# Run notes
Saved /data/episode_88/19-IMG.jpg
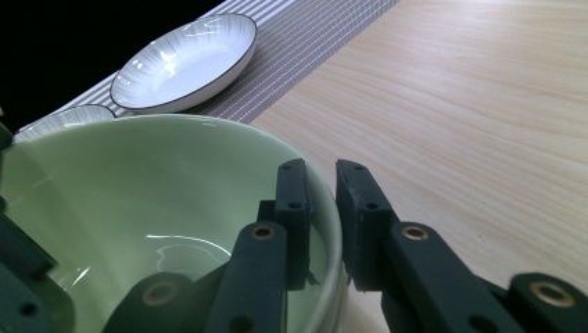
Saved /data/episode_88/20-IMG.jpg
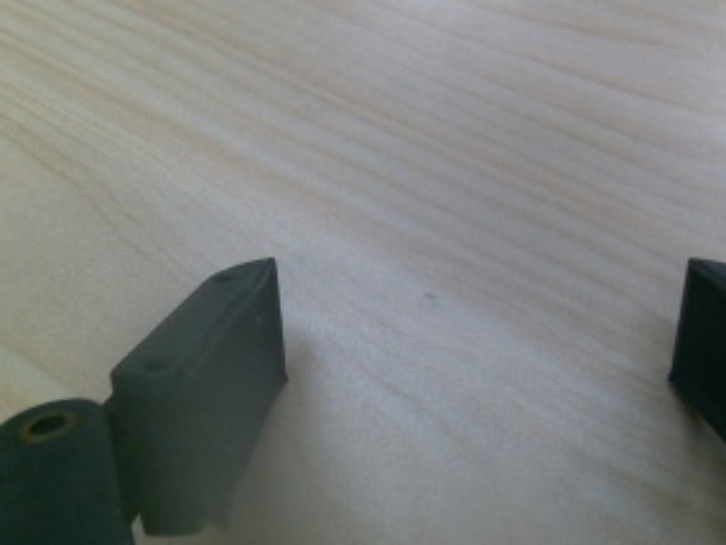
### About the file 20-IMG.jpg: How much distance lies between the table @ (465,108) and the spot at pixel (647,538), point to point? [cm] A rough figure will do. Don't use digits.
Ten centimetres

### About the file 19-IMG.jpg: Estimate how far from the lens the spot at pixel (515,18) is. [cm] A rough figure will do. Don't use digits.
Twenty-seven centimetres

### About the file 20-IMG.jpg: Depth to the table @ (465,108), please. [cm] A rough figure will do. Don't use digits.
Thirteen centimetres

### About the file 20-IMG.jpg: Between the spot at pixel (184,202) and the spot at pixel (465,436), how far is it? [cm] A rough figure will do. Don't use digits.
Eight centimetres

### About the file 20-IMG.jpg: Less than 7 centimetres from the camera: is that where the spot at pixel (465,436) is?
No

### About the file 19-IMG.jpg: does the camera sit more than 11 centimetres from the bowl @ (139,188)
Yes

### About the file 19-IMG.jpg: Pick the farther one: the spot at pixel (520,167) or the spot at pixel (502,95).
The spot at pixel (502,95)

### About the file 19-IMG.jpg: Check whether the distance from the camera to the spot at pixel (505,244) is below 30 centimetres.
Yes

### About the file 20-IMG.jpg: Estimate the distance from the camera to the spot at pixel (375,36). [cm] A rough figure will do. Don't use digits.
Fifteen centimetres

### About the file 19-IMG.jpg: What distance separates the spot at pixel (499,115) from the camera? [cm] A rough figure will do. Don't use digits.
Twenty-one centimetres

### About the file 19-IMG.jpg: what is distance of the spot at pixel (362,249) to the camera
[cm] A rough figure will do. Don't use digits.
Eight centimetres

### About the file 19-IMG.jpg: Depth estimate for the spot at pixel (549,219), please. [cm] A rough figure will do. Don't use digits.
Sixteen centimetres

